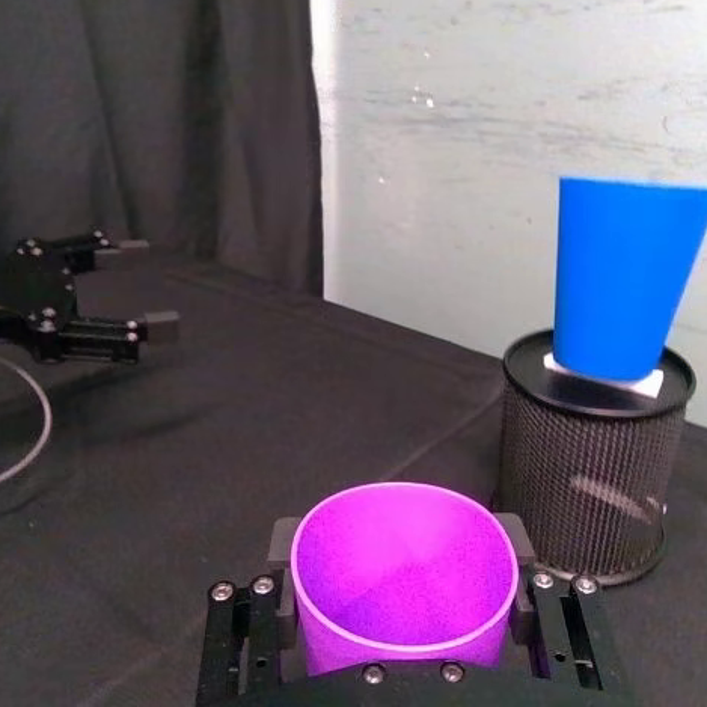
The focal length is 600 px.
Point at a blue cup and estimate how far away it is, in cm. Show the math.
Pixel: (630, 238)
Endpoints: (624, 381), (639, 184)
Size in pixels = sqrt((639 - 624)**2 + (381 - 184)**2) = 198 px
True size ~ 8.2 cm
Depth = focal length * true size / size in pixels = 600 * 8.2 / 198 = 24.8 cm
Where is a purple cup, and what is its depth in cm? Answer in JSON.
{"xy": [406, 567], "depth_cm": 16.6}
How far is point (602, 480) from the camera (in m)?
0.255
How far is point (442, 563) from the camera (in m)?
0.162
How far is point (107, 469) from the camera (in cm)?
37.3
